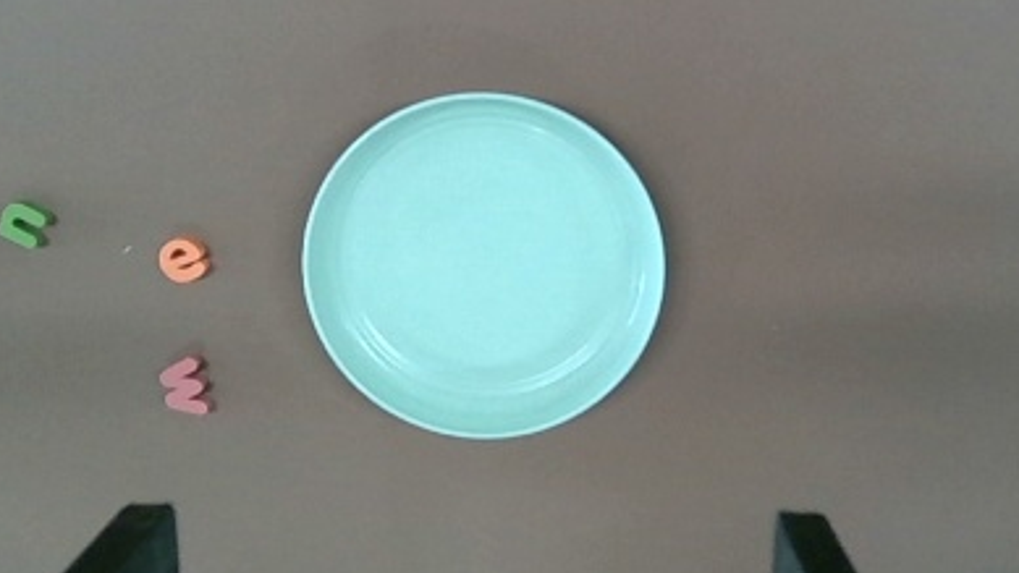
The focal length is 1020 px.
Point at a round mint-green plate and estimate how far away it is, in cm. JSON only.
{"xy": [483, 265], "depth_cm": 57.7}
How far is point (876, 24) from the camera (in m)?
0.547
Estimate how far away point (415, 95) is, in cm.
56.1
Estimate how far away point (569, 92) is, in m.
0.558
